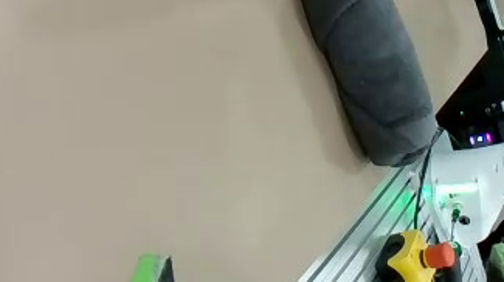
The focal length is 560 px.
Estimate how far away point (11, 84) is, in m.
0.244
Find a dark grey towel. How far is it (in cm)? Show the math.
Location: (352, 17)
Edges: (331, 69), (409, 38)
Size in pixels = sqrt((409 - 331)^2 + (69 - 38)^2) = 84 px
Physical size ≈ 7.6 cm
Distance from the camera = focal length * physical size / size in pixels = 560 * 7.6 / 84 = 50.7 cm
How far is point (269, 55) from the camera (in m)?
0.444
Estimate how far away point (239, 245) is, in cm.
36.1
